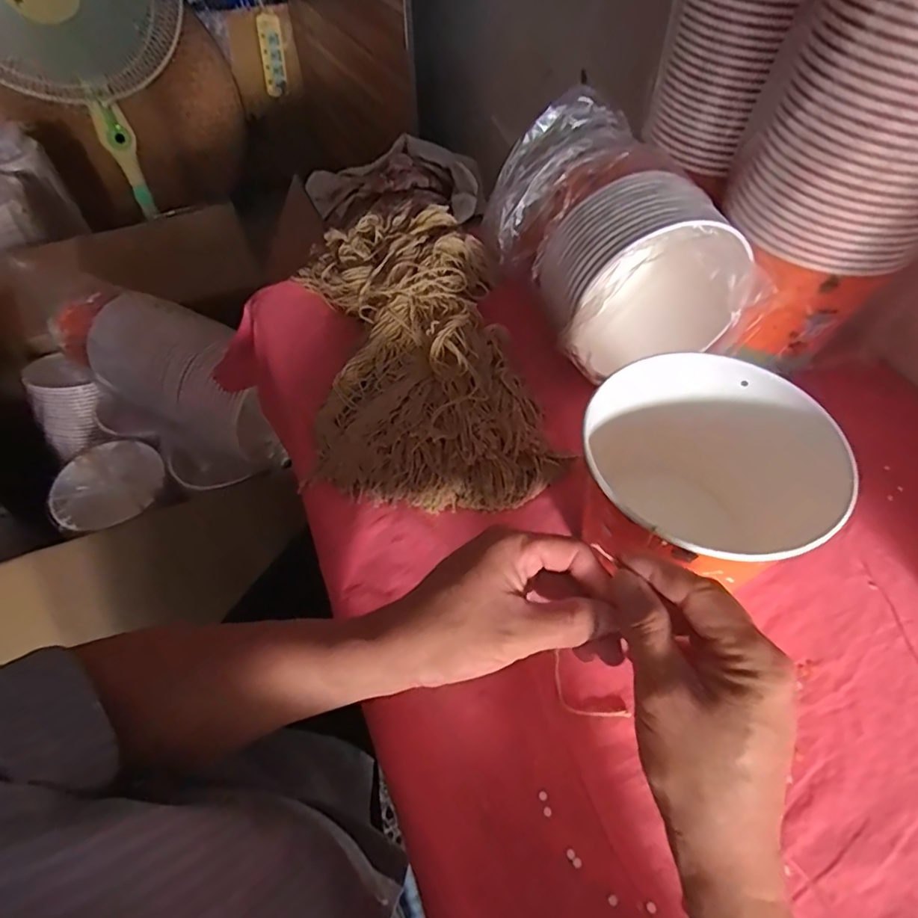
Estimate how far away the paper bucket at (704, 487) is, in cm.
41.1
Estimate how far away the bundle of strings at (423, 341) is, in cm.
56.3
